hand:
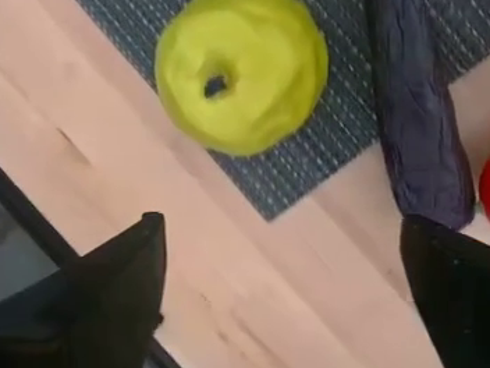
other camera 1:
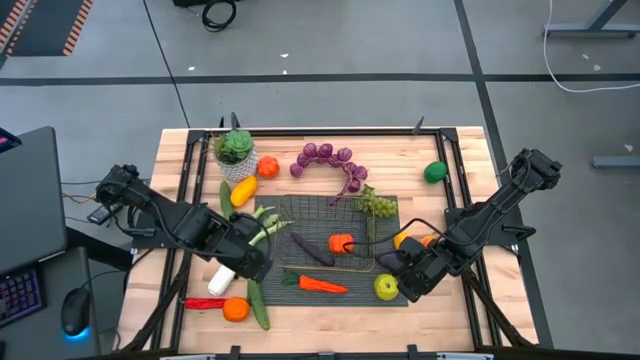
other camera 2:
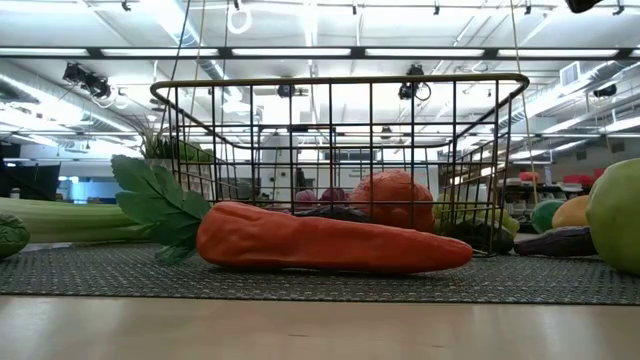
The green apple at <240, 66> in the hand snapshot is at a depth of 16.6 cm.
